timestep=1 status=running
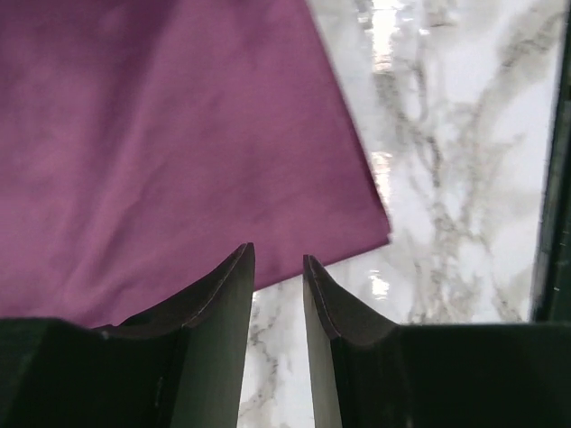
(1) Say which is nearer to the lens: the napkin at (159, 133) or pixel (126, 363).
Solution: Pixel (126, 363) is the nearer one.
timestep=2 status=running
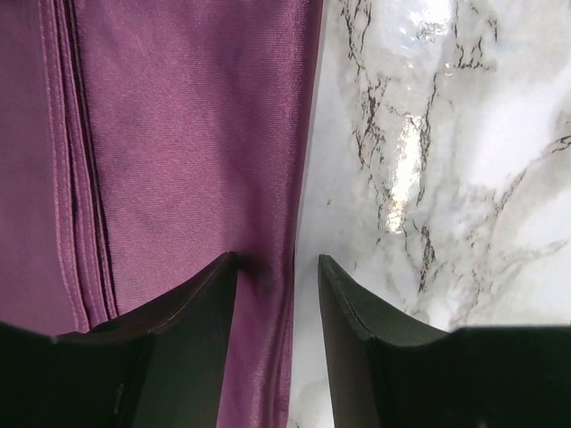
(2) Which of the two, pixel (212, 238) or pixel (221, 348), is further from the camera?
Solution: Pixel (212, 238) is more distant.
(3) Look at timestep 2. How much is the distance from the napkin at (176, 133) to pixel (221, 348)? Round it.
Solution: roughly 0.08 m
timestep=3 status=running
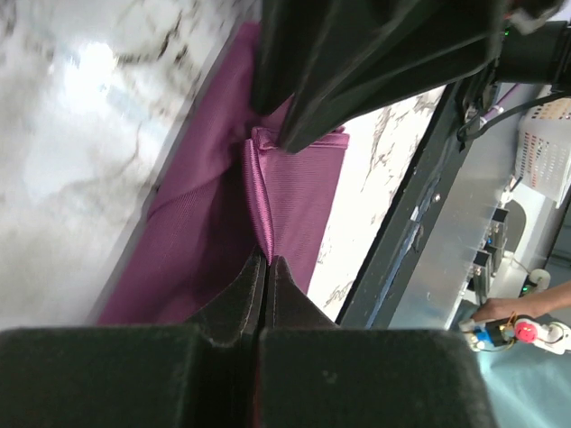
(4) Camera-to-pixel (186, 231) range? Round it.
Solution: Somewhere near 0.14 m.
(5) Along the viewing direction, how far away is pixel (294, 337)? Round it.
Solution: Pixel (294, 337) sits about 0.03 m away.
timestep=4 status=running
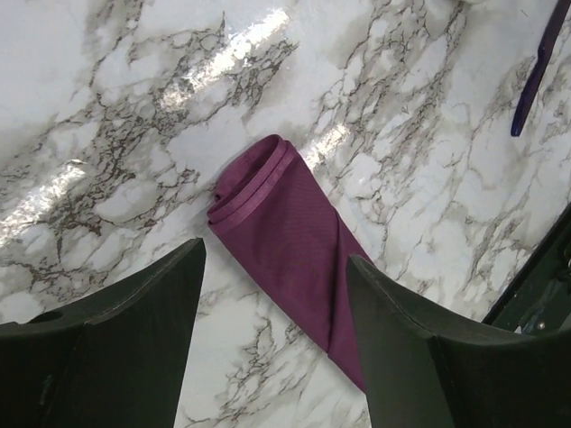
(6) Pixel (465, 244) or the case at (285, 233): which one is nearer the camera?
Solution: The case at (285, 233) is nearer the lens.
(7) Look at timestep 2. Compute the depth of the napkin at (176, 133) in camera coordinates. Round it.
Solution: The depth is 0.14 m.
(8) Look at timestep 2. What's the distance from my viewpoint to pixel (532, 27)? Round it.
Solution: Looks like 0.12 m.
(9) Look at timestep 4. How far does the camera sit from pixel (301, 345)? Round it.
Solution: Roughly 0.31 m.
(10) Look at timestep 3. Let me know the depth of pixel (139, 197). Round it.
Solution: The camera is 0.13 m from pixel (139, 197).
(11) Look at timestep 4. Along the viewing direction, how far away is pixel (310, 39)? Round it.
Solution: Close to 0.27 m.
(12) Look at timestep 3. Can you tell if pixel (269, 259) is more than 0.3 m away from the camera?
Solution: No.
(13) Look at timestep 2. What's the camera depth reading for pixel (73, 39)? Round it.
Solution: Approximately 0.12 m.
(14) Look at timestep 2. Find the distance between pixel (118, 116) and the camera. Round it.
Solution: Close to 0.14 m.
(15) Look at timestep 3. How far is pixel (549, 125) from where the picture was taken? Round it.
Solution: Estimated at 0.64 m.
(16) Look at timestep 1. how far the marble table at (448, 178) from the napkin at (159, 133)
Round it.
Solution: Estimated: 0.17 m.
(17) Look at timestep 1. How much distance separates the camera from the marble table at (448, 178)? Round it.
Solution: Its depth is about 0.21 m.
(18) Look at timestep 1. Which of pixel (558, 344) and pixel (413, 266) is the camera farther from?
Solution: pixel (413, 266)
